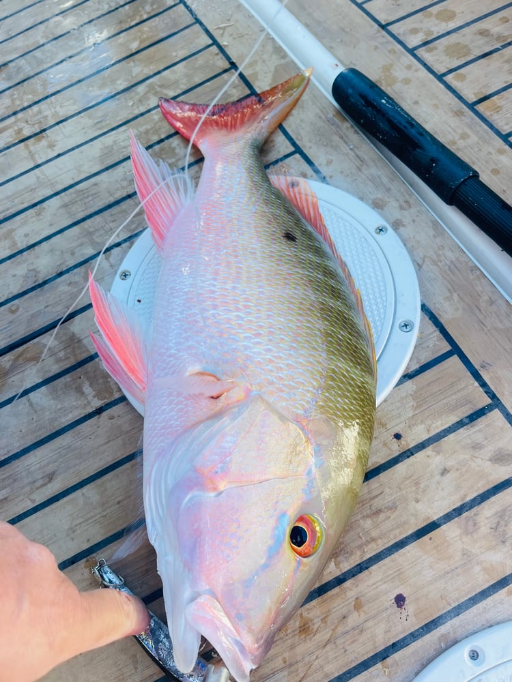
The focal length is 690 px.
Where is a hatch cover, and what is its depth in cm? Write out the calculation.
Position in the image: (364, 267)
Endpoints: (121, 264), (416, 286)
Size in the image = √((416 - 121)² + (286 - 264)²) = 296 px
Actual size ≈ 20.0 cm
Depth = focal length · actual size / size in the image = 690 · 20.0 / 296 = 46.6 cm
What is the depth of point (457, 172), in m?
0.46
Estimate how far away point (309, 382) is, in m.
0.35
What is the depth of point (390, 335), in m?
0.44
